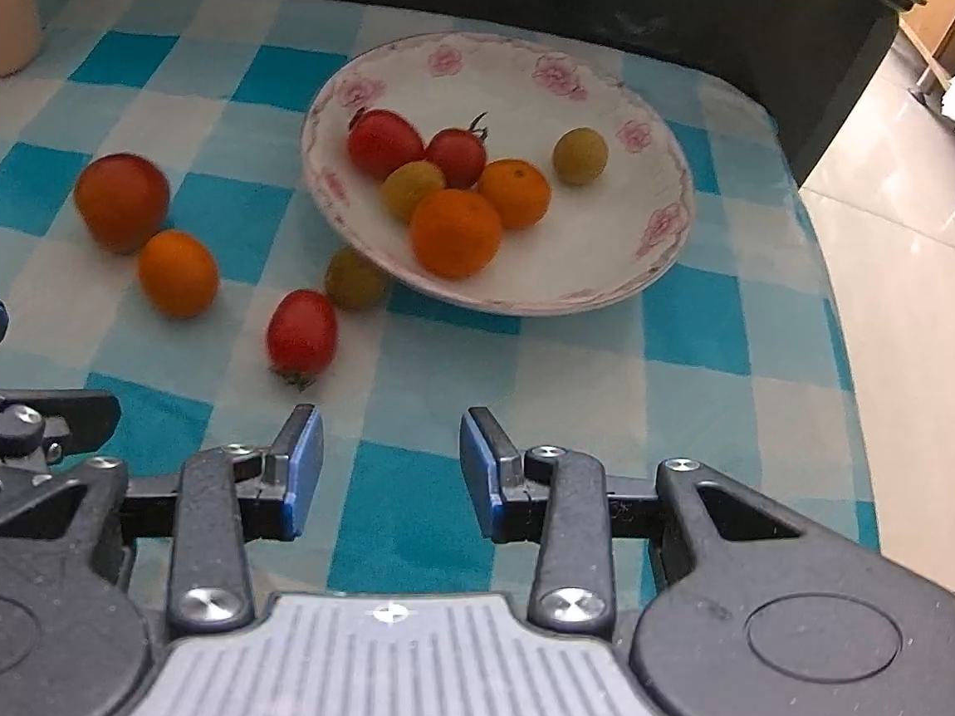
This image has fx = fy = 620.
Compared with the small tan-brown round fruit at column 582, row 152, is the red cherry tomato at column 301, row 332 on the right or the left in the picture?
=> left
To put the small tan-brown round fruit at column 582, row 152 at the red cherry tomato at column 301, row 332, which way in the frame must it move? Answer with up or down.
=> down
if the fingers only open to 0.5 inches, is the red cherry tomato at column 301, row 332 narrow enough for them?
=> No.
